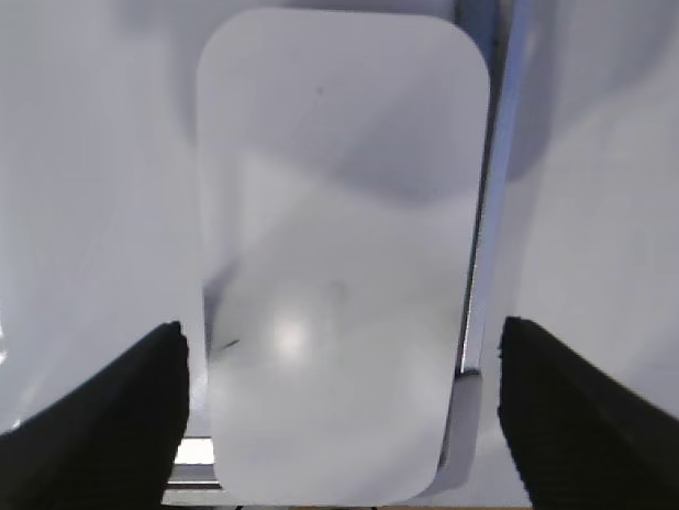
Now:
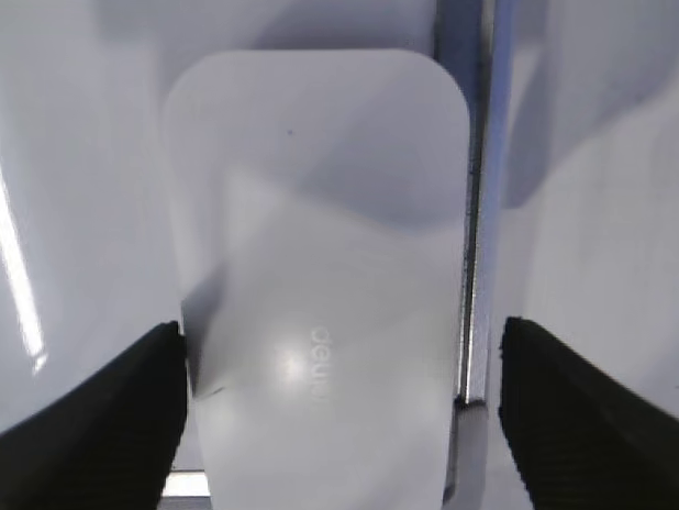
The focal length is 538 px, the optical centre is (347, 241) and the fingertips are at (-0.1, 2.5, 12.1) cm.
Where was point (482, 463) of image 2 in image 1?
[473, 435]
